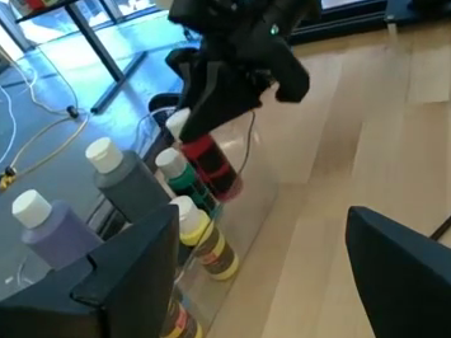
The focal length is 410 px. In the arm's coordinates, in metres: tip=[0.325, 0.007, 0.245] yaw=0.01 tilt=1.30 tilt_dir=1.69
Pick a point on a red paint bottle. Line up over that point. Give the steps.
Red paint bottle: at (212, 164)
Going straight down, the gripper lands: below the image
Gap right in the image ≈ -0.081 m
Gap up in the image ≈ 0.235 m
Image right, in the arm's axes = (cos(yaw), sin(yaw)) = (cos(0.01), sin(0.01)) = (1.000, 0.010)
Image up, in the arm's axes = (-sin(yaw), cos(yaw)) = (-0.010, 1.000)
Move = gap right × image right + gap up × image up = -0.081 × (1.000, 0.010) + 0.235 × (-0.010, 1.000) = (-0.083, 0.234) m
Goal = tip + move = (0.325, 0.007) + (-0.083, 0.234) = (0.242, 0.241) m
Distance to move = √((-0.083)² + 0.234²) = 0.248 m
Lined up before the move (within 0.02 m)? 0.248 ≥ 0.02, so no
